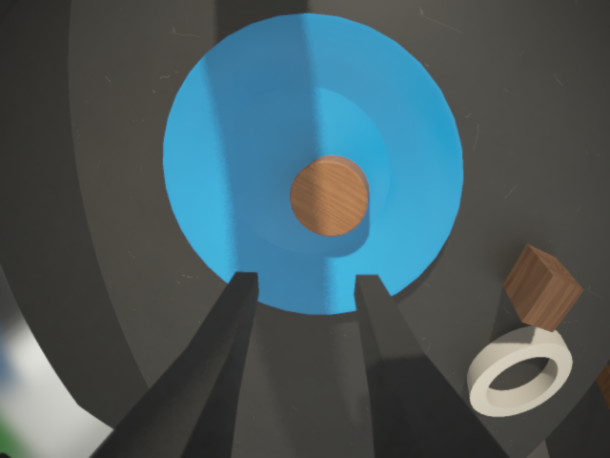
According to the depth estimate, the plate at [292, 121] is 19.5 cm from the camera.
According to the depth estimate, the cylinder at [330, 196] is 18.4 cm from the camera.
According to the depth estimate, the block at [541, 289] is 15.1 cm from the camera.
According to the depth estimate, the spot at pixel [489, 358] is 21.4 cm from the camera.
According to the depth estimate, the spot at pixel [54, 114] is 140.9 cm from the camera.
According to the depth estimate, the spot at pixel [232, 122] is 20.4 cm from the camera.
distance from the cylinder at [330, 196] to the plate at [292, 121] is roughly 5.8 cm
